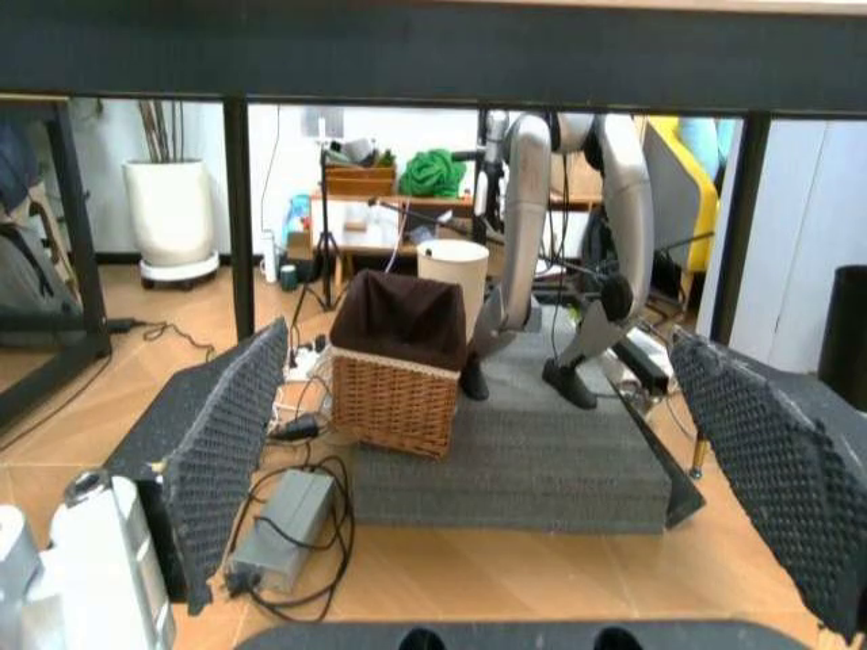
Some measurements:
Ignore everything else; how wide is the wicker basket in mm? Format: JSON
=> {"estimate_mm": 305}
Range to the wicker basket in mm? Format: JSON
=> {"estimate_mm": 1013}
